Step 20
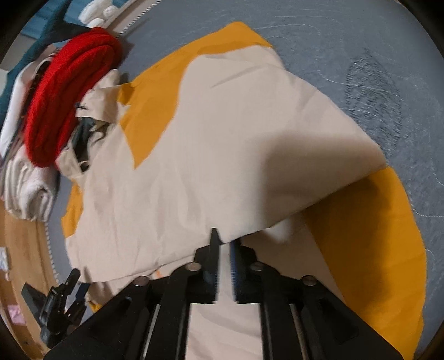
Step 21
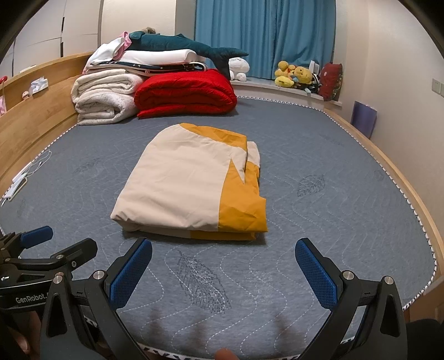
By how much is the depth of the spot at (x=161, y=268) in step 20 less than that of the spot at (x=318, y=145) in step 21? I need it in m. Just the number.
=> 0.514
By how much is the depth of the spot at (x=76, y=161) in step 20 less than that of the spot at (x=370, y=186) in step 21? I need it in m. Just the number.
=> 0.214
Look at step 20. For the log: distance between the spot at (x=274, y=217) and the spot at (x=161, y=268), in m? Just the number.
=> 0.128
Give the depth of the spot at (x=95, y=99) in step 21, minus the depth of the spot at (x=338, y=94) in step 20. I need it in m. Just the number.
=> 0.610
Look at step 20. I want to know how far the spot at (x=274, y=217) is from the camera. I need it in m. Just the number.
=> 0.102
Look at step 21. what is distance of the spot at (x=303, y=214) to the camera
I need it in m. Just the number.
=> 0.383
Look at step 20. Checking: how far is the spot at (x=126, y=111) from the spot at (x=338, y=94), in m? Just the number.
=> 0.268
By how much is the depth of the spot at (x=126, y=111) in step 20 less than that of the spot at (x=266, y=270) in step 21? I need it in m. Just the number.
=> 0.080
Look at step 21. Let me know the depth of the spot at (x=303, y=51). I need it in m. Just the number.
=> 1.316
